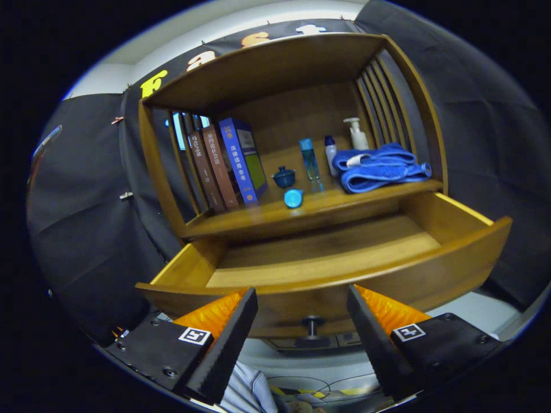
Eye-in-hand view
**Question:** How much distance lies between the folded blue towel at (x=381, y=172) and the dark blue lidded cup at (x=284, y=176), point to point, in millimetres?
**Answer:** approx. 277mm

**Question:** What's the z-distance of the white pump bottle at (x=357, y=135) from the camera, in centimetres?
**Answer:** approx. 45.2cm

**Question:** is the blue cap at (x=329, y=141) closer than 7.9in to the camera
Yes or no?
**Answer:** no

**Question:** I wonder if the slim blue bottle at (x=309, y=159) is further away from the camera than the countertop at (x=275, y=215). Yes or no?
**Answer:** yes

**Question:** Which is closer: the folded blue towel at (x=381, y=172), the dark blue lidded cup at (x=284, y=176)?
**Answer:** the folded blue towel

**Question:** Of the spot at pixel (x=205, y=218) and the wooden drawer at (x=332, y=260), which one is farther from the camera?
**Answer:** the spot at pixel (x=205, y=218)

